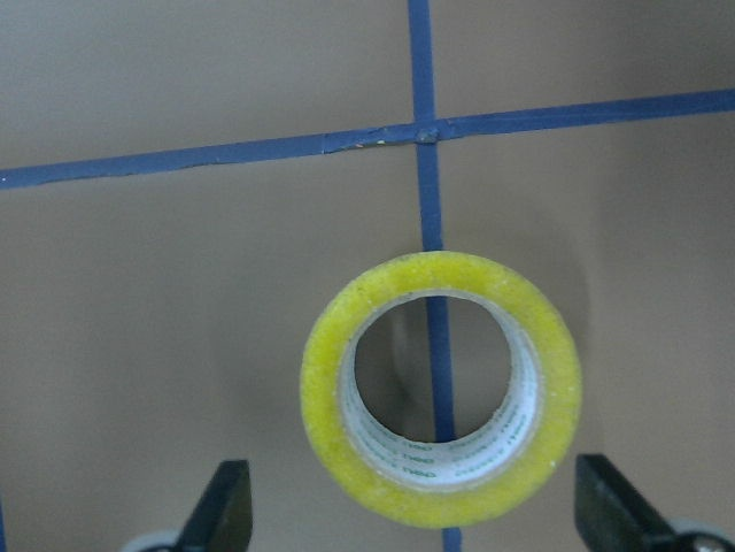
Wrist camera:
Operator: the move, not forward, that aims the claw at the tape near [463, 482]? Roughly is fine.
Robot: I'd say 3 cm right and 3 cm down.
Operator: Would the tape remain out ahead of the end effector after it moves 3 cm forward? Return a boolean.
Robot: True
